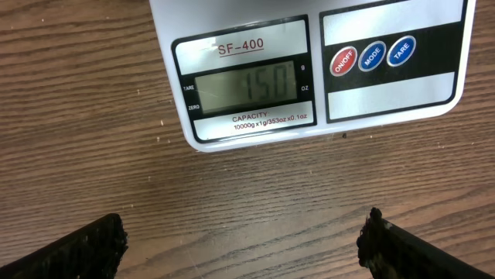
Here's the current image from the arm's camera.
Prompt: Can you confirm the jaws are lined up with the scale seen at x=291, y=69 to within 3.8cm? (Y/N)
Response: N

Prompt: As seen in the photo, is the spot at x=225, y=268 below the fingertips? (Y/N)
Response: Y

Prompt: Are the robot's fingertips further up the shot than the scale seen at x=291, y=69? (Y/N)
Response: N

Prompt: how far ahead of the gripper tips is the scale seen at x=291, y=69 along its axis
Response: 6.0cm

